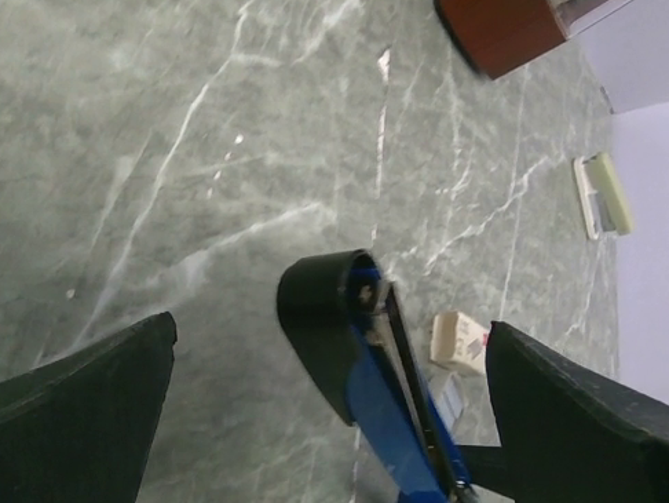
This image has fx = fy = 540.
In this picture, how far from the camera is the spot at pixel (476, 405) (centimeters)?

37.9

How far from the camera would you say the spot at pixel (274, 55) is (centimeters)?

25.2

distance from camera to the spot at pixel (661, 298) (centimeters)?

75.7

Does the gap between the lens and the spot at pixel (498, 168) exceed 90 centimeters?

nope

